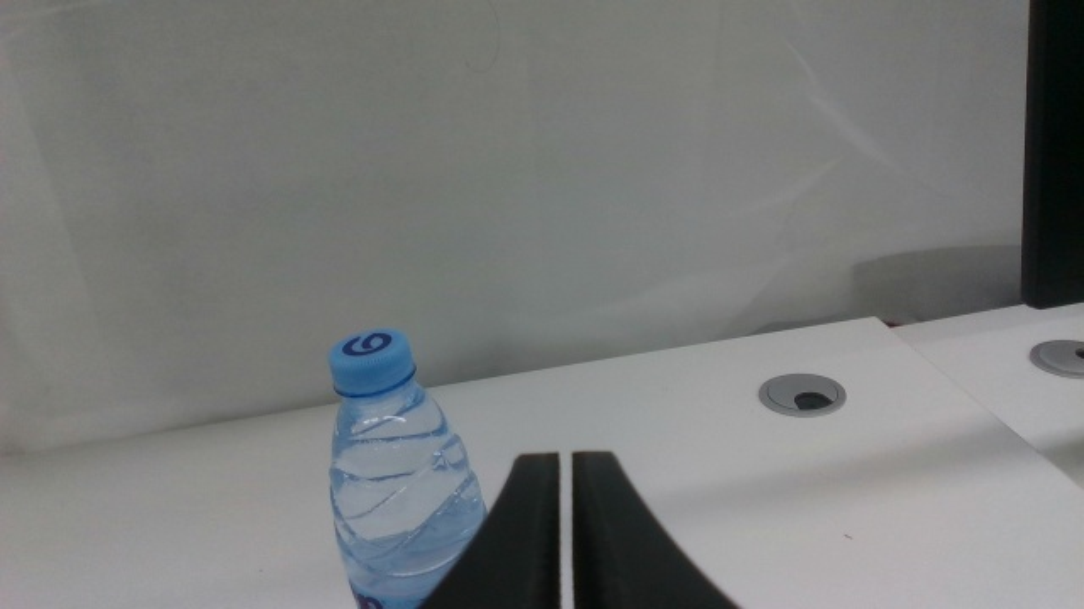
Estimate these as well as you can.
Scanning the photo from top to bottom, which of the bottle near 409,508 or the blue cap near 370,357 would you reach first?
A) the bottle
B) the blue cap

B) the blue cap

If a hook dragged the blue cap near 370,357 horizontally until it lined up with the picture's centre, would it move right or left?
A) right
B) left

A) right

